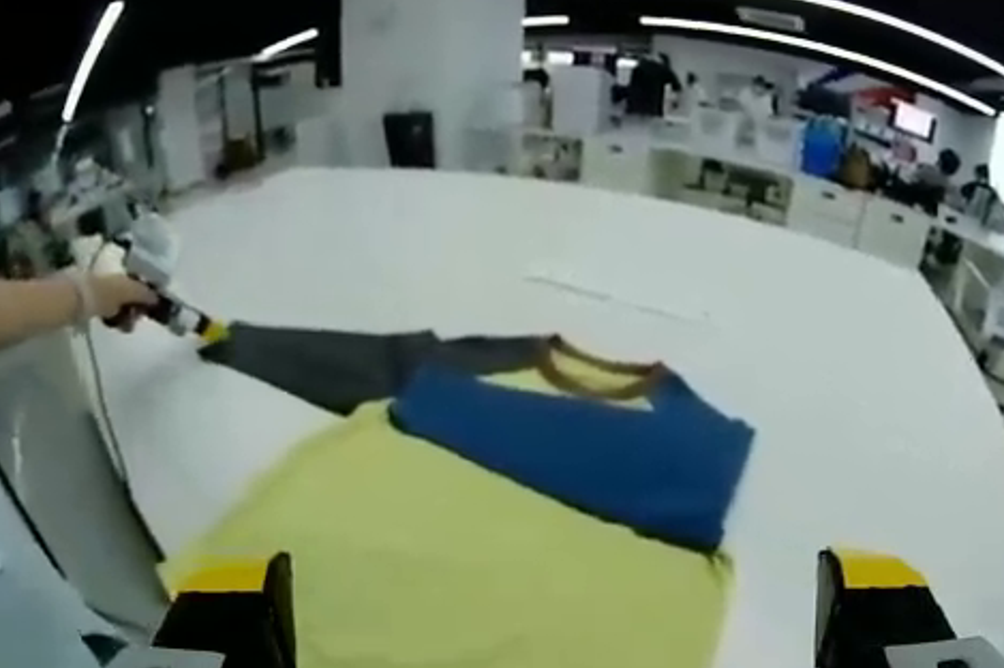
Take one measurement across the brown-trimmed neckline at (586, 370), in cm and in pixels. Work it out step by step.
True size ≈ 12.2 cm
Edges: (540, 358), (654, 389)
Apparent size = √((654 - 540)² + (389 - 358)²) = 118 px
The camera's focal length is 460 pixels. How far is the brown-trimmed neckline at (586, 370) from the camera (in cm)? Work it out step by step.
Distance from the camera = focal length · true size / apparent size = 460 · 12.2 / 118 = 47.6 cm
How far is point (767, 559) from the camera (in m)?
0.282
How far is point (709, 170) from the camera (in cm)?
438.8
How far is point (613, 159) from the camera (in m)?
2.337
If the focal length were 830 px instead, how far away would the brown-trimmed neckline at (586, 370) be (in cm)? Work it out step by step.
Distance from the camera = focal length · true size / apparent size = 830 · 12.2 / 118 = 85.8 cm
